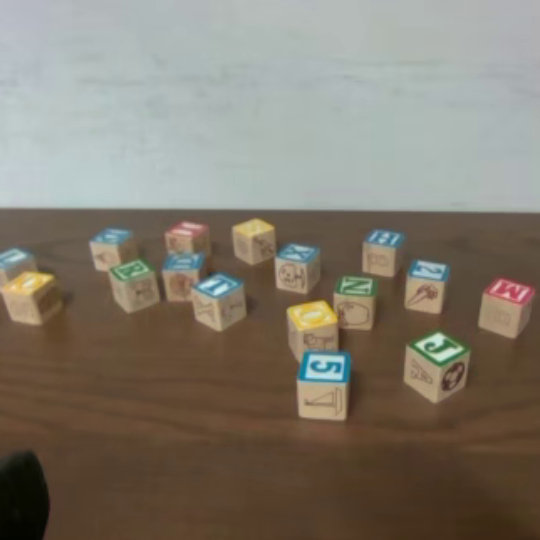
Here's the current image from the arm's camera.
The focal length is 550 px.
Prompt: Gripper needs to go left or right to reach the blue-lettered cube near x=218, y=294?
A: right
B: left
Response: B

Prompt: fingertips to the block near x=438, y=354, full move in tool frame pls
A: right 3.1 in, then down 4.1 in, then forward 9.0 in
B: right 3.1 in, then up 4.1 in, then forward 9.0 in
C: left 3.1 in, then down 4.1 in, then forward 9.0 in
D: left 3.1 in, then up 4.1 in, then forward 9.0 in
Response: A

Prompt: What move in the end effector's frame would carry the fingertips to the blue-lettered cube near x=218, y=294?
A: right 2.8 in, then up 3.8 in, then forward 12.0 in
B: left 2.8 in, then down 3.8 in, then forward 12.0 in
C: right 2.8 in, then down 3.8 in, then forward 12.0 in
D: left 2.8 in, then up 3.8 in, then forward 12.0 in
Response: B

